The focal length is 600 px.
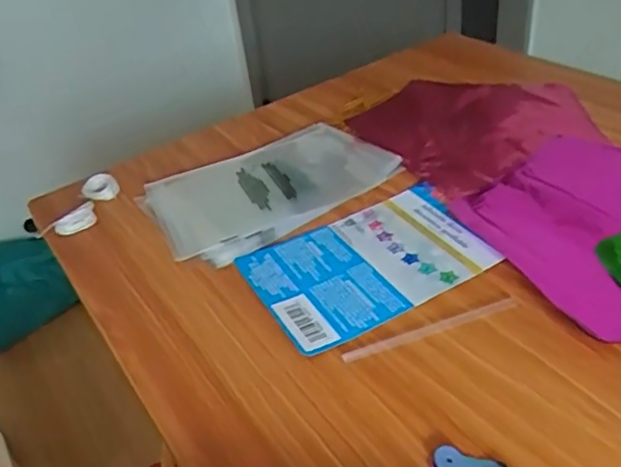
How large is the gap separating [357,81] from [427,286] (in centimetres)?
36.8

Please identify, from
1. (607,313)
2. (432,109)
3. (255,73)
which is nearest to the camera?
(607,313)

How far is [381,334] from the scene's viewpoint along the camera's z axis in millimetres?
382

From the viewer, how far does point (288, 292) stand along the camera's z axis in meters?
0.420

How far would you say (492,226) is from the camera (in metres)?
0.454

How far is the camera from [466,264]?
0.427m

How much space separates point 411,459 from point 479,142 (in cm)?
34.8

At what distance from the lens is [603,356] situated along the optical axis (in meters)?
0.347

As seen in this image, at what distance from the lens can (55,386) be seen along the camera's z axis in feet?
5.351

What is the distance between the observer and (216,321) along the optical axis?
0.406 metres

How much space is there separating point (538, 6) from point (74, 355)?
4.582 ft

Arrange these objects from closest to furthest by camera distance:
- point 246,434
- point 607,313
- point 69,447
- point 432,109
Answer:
point 246,434 → point 607,313 → point 432,109 → point 69,447

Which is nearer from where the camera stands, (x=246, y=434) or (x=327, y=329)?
(x=246, y=434)

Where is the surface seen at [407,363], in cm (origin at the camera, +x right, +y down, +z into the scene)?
(5.8, 7.7, 35.6)

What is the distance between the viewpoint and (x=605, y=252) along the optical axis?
416 mm

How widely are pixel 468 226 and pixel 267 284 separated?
0.161 meters

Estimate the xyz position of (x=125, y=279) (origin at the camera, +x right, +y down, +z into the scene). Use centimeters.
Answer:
(-14.3, 3.6, 46.3)

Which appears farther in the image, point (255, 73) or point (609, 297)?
point (255, 73)

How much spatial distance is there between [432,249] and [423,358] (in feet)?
0.349

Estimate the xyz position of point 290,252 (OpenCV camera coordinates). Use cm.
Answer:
(-1.5, 1.4, 45.6)

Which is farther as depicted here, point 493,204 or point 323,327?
point 493,204

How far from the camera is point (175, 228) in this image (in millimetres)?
501

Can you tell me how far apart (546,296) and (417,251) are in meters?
0.094
